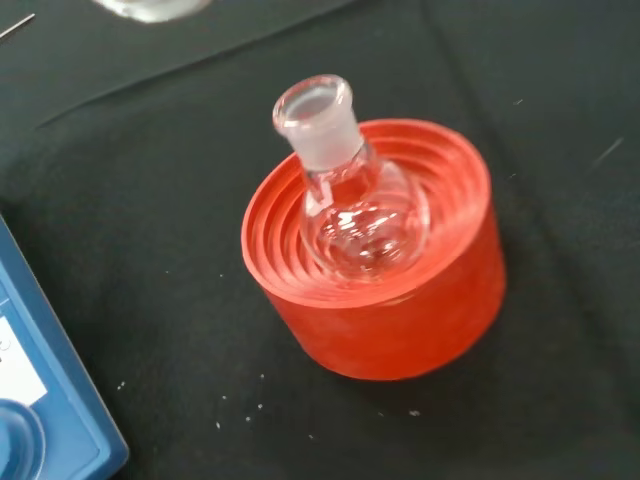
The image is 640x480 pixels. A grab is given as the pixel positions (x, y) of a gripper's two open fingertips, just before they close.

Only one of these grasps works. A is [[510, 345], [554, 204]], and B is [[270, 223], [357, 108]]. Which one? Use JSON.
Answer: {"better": "B", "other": "slips"}

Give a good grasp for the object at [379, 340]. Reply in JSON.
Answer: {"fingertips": [[257, 177], [386, 112]]}

